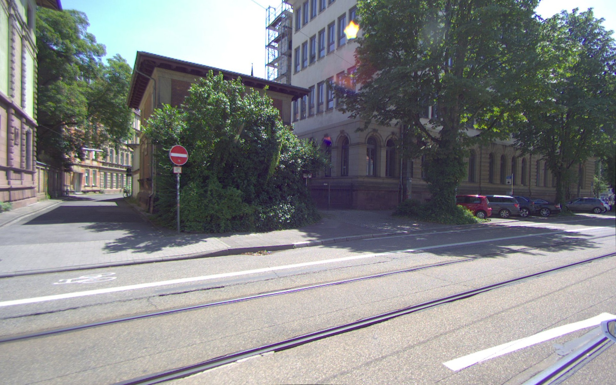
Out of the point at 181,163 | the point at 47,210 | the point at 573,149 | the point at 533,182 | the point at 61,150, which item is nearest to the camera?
the point at 181,163

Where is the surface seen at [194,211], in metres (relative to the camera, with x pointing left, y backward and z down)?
(3.91, -10.67, 0.54)

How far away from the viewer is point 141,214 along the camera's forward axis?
13712mm

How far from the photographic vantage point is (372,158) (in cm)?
2429

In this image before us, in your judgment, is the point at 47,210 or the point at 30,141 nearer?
the point at 47,210

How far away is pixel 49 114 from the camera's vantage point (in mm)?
32185

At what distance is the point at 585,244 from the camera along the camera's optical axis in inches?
359

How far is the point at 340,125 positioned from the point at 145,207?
14.7 meters

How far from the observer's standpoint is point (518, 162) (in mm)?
34618

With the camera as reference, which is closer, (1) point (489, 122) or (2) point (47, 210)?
(2) point (47, 210)

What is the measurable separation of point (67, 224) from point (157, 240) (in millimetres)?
3925

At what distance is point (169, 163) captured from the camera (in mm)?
11883

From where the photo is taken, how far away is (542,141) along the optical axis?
1050 inches

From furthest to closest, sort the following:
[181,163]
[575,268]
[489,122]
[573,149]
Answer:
[573,149]
[489,122]
[181,163]
[575,268]

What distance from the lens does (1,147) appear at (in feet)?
47.3

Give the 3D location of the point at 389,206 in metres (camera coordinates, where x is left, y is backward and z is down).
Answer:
(-5.77, -22.94, 0.78)

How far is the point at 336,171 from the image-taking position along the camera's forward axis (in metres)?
25.1

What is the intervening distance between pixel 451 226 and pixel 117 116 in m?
33.9

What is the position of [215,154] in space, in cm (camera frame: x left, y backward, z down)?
(348, -1159, -142)

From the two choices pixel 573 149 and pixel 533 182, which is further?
pixel 533 182

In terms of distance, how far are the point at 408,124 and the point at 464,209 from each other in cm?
596

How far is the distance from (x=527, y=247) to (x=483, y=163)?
24979 millimetres

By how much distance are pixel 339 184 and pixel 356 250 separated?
16.7m
